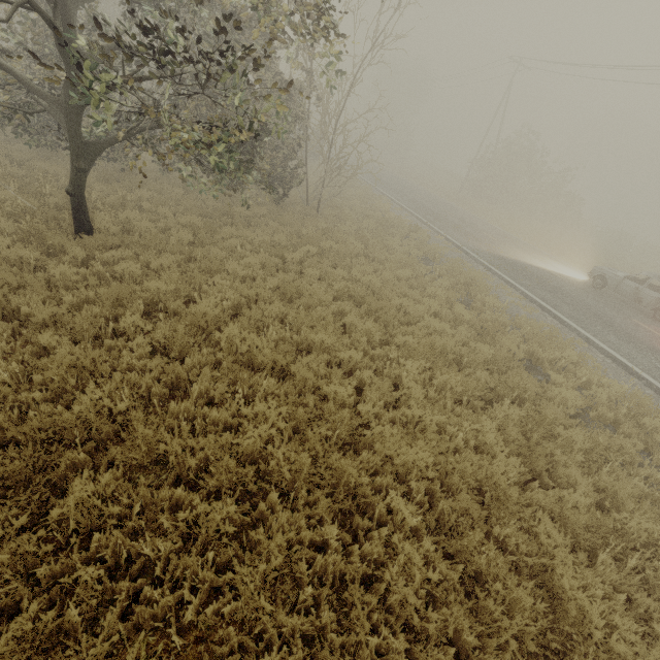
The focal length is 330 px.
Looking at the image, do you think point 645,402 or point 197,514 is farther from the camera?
point 645,402

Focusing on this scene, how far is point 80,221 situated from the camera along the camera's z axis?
8109mm

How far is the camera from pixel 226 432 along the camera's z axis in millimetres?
4797

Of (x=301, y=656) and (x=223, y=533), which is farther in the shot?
(x=223, y=533)

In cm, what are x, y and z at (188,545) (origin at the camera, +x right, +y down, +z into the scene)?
(-152, 230, 353)

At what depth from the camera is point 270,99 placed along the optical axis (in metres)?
5.49

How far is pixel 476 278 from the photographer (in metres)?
11.4

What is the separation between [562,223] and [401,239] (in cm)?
2559

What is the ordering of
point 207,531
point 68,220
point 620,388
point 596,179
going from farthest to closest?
point 596,179, point 68,220, point 620,388, point 207,531

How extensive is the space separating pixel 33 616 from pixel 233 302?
17.9 feet

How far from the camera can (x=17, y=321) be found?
5324mm

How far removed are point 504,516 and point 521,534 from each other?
247mm

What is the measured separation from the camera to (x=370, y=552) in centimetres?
366

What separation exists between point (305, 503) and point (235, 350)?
9.49 ft

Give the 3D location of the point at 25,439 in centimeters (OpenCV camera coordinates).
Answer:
(-340, 122, 368)

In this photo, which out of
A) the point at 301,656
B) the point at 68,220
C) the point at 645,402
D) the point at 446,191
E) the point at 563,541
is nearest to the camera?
the point at 301,656

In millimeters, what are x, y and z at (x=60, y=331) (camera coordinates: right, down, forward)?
(-4434, 25, 5426)

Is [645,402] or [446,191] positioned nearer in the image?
[645,402]

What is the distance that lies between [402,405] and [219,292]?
15.6 feet

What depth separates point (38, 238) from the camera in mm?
7180
